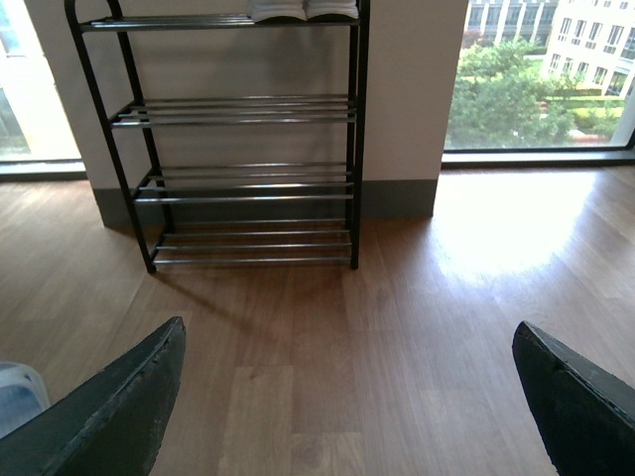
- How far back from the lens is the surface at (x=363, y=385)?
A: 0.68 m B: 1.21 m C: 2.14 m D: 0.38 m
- A
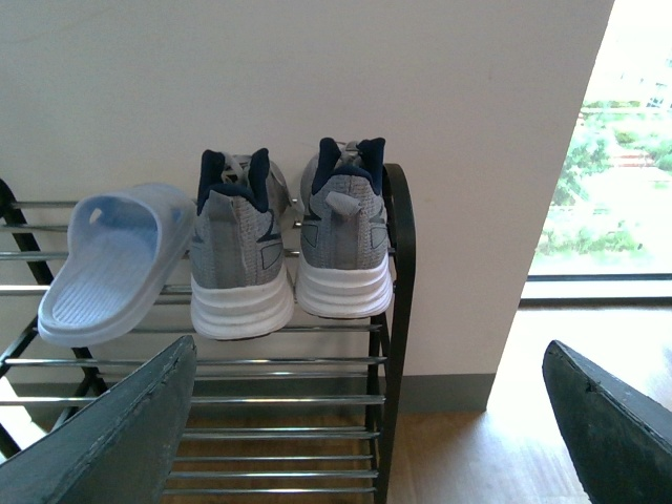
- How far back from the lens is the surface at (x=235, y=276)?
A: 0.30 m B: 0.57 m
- A
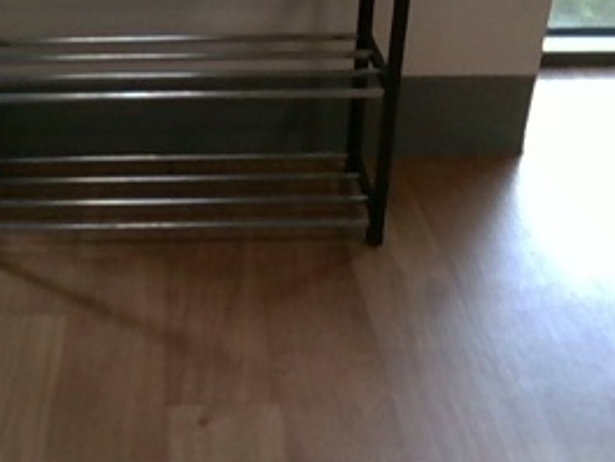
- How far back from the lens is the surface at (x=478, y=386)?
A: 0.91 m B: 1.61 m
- A
